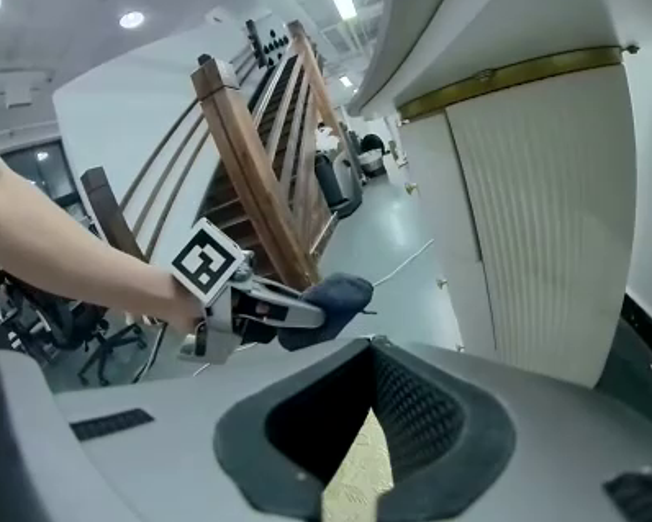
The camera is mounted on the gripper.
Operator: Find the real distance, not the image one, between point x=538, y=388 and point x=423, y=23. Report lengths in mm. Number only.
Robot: 159
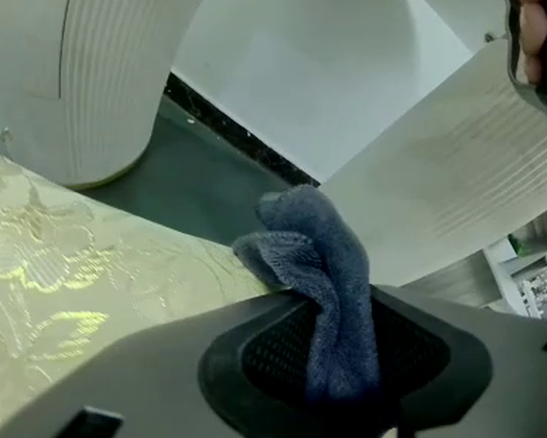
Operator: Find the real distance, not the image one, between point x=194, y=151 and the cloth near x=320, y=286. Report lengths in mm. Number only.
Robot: 697
